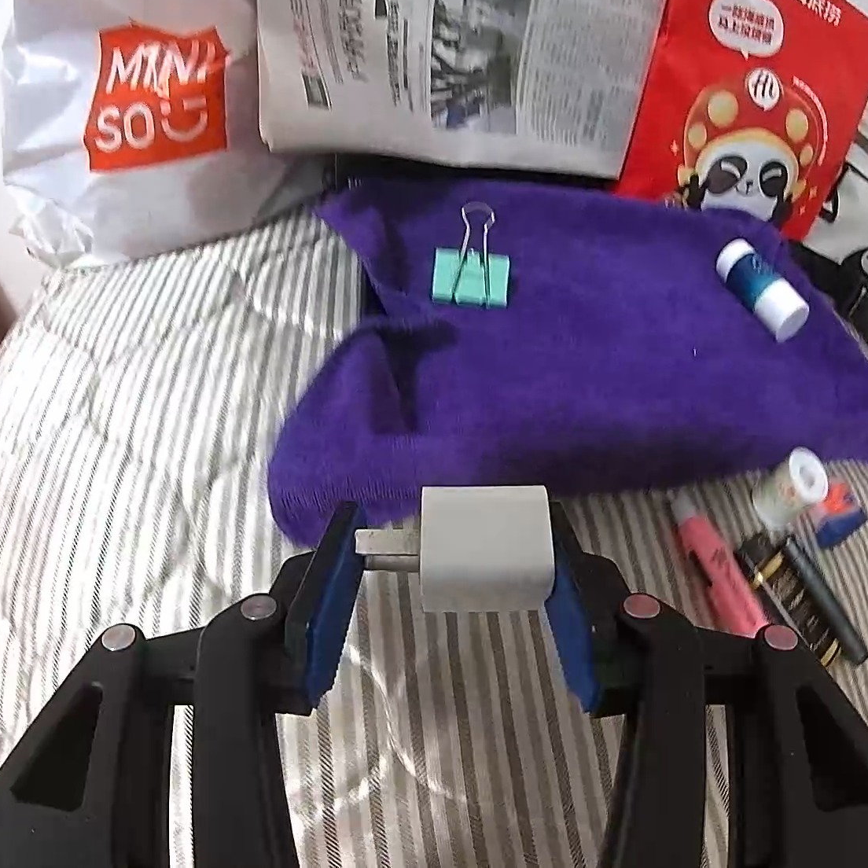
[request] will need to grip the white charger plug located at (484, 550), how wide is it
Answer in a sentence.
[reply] The white charger plug located at (484, 550) measures 2.8 cm across.
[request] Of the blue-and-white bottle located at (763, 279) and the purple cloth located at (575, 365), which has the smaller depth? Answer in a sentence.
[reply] Between the blue-and-white bottle located at (763, 279) and the purple cloth located at (575, 365), the lens is nearest to the purple cloth.
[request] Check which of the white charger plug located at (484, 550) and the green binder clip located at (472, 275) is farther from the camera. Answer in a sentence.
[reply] Looking at the white charger plug located at (484, 550) and the green binder clip located at (472, 275), the one further back is the green binder clip.
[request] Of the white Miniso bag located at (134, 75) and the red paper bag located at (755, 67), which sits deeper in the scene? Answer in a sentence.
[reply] Between the red paper bag located at (755, 67) and the white Miniso bag located at (134, 75), the one that lies farther from the camera is the red paper bag.
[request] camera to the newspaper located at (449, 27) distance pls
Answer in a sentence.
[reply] The distance from the camera to the newspaper located at (449, 27) is 23.0 cm.
